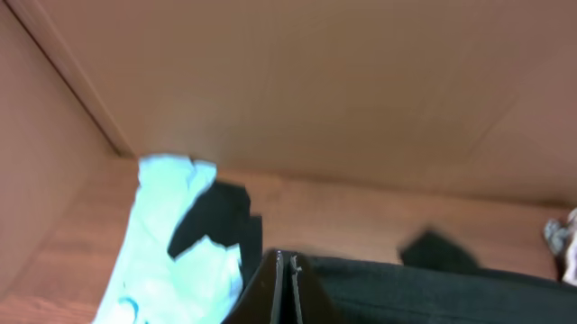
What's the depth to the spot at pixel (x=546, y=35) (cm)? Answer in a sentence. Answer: The spot at pixel (x=546, y=35) has a depth from the camera of 41.6 cm.
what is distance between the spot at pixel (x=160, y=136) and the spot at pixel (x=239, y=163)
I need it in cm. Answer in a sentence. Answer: The estimated distance from the spot at pixel (x=239, y=163) to the spot at pixel (x=160, y=136) is 20.4 cm.
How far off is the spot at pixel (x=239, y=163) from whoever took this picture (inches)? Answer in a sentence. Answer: Relative to the camera, the spot at pixel (x=239, y=163) sits at a depth of 30.2 in.
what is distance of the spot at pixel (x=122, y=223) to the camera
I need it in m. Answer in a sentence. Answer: The distance from the camera to the spot at pixel (x=122, y=223) is 0.682 m.
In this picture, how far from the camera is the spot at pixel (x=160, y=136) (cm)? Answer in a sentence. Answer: Along the camera's viewing axis, the spot at pixel (x=160, y=136) is 71.6 cm out.
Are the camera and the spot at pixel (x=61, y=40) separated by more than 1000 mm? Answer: nope
